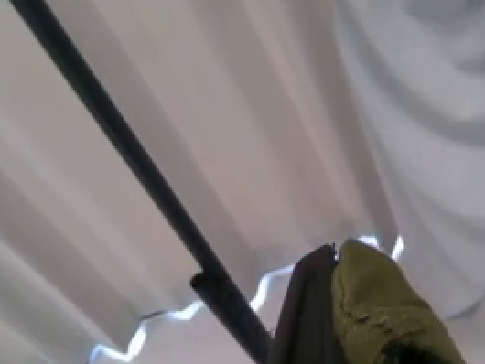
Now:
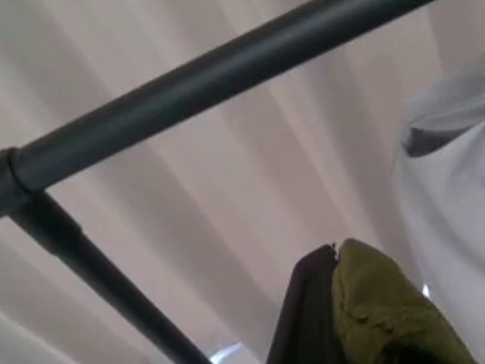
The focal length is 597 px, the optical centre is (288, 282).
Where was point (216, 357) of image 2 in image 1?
[197, 304]
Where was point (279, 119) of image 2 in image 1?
[260, 52]
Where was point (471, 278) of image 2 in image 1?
[403, 126]
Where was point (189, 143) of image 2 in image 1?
[175, 70]
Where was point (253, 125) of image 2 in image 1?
[235, 56]
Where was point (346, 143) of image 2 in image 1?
[324, 81]
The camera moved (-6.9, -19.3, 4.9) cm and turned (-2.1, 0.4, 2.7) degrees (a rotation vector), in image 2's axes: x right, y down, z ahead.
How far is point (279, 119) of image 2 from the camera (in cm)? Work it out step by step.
Same point in image 1: (260, 52)
Lens distortion: small
With the camera's turn undone = (260, 52) rotated by (2.1, -0.4, -2.7) degrees = (244, 28)
Shift in y = 28 - 119 = -91 px
Pixels from centre = 28 - 282 = -254 px
Depth = (focal length * move down - pixels from centre * move ahead) / shift = (597 * (-19.3) - (-254) * 4.9) / (-91) = (-11522.1 - (-1244.6)) / (-91) = -10277.5 / (-91) = 112.9 cm
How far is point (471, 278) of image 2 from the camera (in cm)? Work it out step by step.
Same point in image 1: (403, 126)
Lens distortion: small
With the camera's turn undone = (403, 126) rotated by (2.1, -0.4, -2.7) degrees = (392, 97)
Shift in y = 97 - 278 = -181 px
Pixels from centre = 97 - 282 = -185 px
Depth = (focal length * move down - pixels from centre * move ahead) / shift = (597 * (-19.3) - (-185) * 4.9) / (-181) = (-11522.1 - (-906.5)) / (-181) = -10615.6 / (-181) = 58.6 cm
